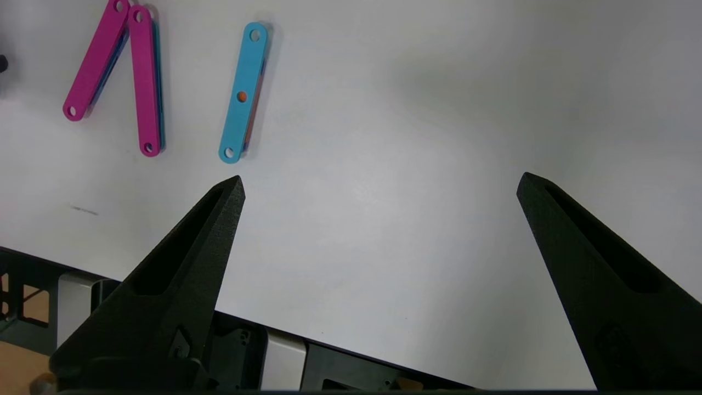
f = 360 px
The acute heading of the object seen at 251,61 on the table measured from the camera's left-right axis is 72 deg.
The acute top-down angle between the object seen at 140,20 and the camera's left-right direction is 87 deg.
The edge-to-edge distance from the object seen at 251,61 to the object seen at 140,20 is 6.0 cm.
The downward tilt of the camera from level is 72 deg.
